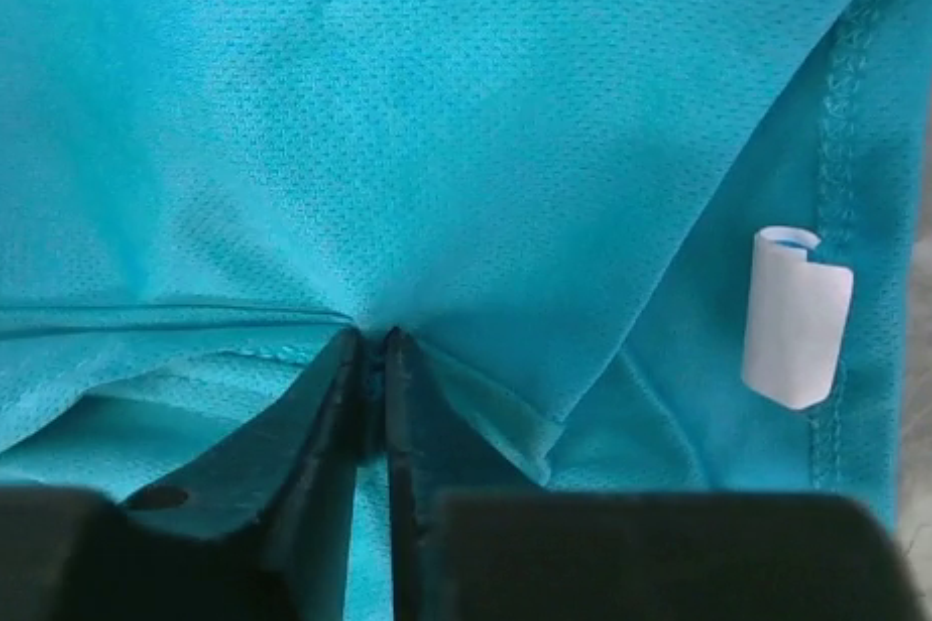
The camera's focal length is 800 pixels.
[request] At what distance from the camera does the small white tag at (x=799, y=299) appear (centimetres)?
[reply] 11.7cm
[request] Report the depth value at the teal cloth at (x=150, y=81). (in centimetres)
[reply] 13.4cm
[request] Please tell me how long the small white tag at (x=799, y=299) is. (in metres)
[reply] 0.028m
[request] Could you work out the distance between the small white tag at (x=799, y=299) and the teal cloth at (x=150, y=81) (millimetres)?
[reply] 109mm
